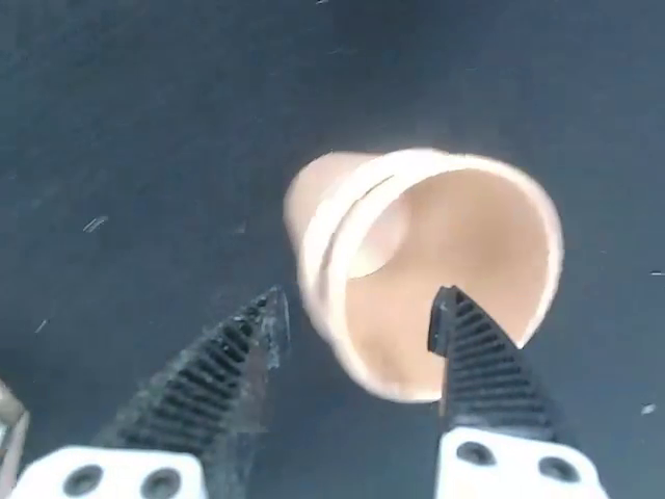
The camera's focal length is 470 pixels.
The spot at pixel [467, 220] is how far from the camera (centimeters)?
Its depth is about 18.4 cm.
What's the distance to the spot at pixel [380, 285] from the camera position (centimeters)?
The depth is 21.7 cm.
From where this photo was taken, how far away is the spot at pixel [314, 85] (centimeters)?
I'd estimate 22.0 cm.
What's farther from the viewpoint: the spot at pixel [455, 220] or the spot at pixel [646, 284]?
The spot at pixel [646, 284] is the farther one.
